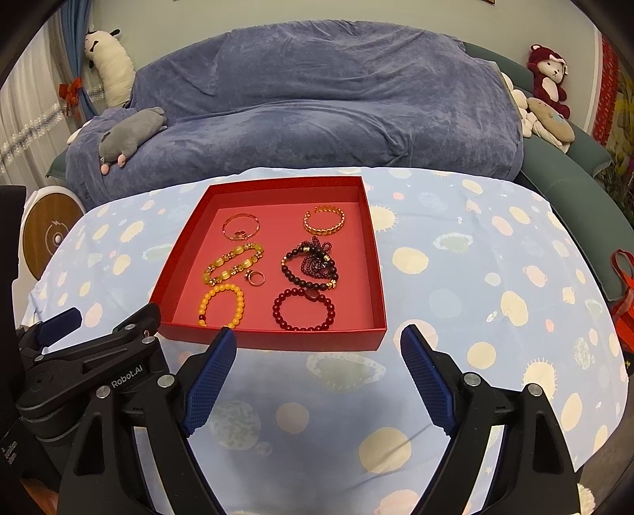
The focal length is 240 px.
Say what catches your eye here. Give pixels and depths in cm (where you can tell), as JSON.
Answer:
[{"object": "thin bangle", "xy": [240, 227]}, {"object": "blue blanket", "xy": [317, 99], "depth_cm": 97.2}, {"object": "gold bangle", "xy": [324, 220]}, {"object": "yellow bead bracelet", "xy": [222, 305]}, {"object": "dark red bead bracelet", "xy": [302, 311]}, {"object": "red box", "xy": [274, 340], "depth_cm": 20.9}]

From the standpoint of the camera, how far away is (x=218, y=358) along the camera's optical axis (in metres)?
0.090

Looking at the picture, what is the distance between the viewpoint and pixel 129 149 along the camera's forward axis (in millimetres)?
777

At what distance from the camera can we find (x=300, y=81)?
0.931m

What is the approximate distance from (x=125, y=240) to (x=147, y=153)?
72.3 centimetres

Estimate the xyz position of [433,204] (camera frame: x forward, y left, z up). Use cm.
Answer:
(36.9, -19.1, 10.4)

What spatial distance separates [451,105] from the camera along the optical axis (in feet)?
2.652

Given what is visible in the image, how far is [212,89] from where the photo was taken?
0.978 m

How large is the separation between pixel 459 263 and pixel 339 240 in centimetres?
16.5

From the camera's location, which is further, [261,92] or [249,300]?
[261,92]

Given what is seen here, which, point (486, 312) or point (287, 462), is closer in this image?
point (287, 462)

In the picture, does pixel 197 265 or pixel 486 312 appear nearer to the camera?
pixel 486 312

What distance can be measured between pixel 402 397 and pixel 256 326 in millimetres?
164

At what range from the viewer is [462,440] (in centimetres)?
4.5

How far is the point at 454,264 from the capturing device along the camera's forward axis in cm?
28.7

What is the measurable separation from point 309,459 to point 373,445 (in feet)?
0.183

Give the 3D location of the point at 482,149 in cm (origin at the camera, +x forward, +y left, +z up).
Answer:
(75.8, -67.3, 48.0)

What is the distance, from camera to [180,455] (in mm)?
41
